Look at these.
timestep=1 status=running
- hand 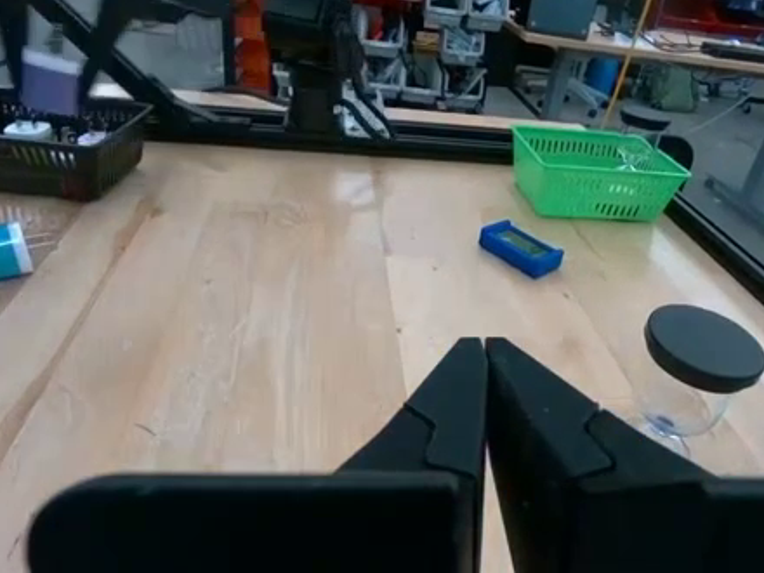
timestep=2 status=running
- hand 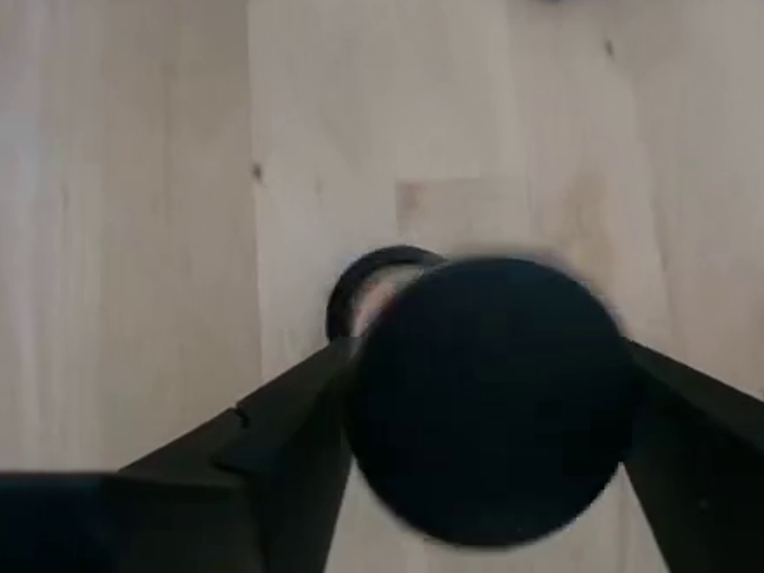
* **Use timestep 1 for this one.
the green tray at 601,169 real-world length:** 16.1cm
